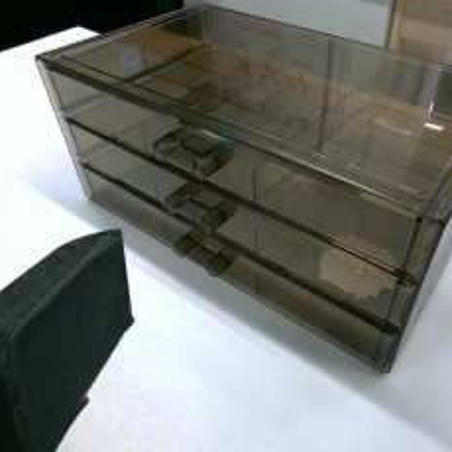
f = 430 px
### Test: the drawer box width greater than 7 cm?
yes

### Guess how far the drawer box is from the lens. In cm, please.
17.3 cm

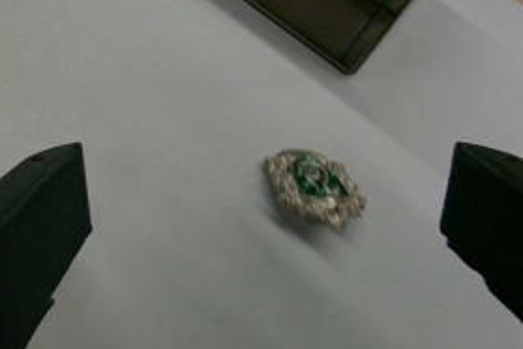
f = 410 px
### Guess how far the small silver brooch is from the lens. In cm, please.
13.9 cm

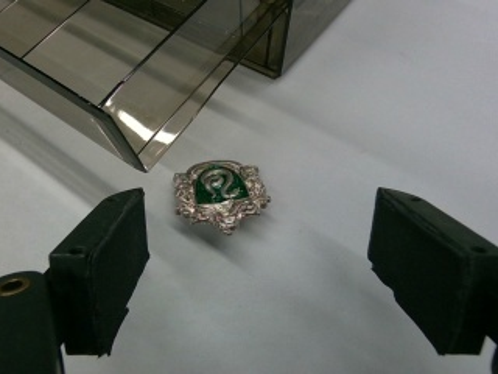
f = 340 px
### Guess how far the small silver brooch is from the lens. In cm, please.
11.9 cm

